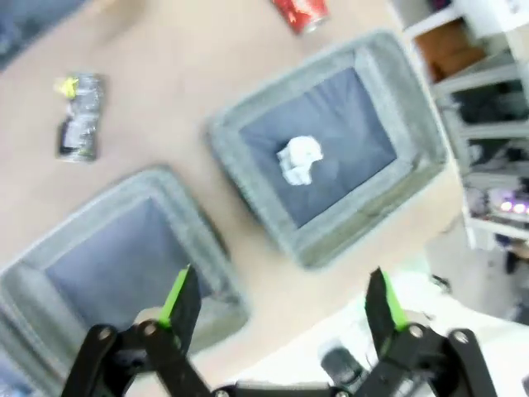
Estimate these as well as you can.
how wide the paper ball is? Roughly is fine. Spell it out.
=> six centimetres
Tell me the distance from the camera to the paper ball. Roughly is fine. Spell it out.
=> thirty-five centimetres
